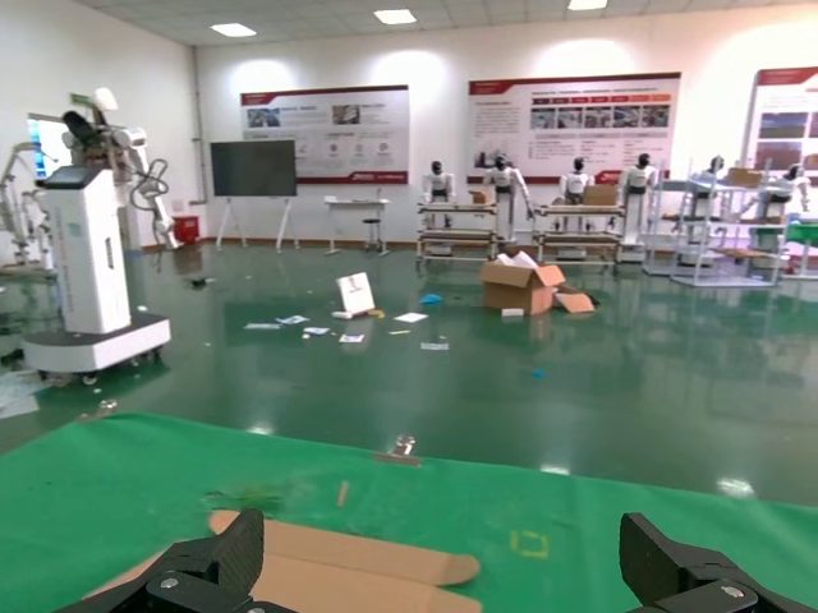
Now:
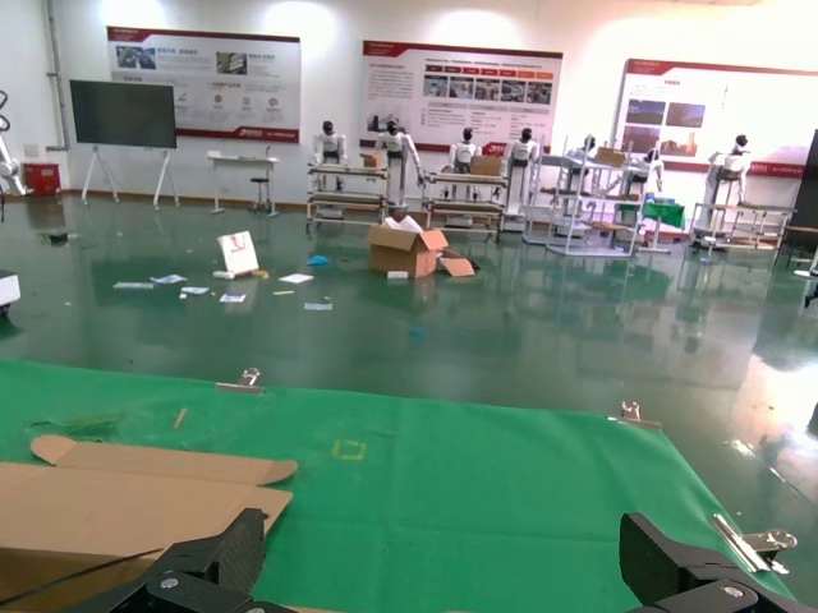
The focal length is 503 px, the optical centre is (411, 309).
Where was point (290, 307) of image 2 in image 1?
[406, 346]
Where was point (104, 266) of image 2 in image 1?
[236, 307]
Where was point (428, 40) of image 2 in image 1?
[534, 74]
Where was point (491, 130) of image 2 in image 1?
[603, 158]
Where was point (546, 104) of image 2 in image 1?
[663, 126]
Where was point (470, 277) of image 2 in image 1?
[590, 313]
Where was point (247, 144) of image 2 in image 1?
[359, 188]
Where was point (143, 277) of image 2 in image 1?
[270, 318]
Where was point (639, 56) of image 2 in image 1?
[773, 66]
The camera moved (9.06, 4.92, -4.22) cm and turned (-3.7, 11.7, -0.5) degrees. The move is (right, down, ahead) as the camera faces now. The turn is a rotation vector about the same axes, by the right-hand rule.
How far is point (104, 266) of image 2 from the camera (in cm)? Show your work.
Same point in image 1: (236, 307)
Lens distortion: small
Without the rotation = (236, 307) rotated by (3.7, -11.7, 0.5) degrees = (110, 270)
Disparity in x = 110 - 104 = 6 px, too small to triangulate
Depth ≈ 414.2 cm
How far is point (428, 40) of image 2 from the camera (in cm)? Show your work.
Same point in image 1: (534, 74)
Lens distortion: small
Without the rotation = (534, 74) rotated by (3.7, -11.7, 0.5) degrees = (433, 41)
Disparity in x = 433 - 428 = 5 px, too small to triangulate
Depth ≈ 696.7 cm
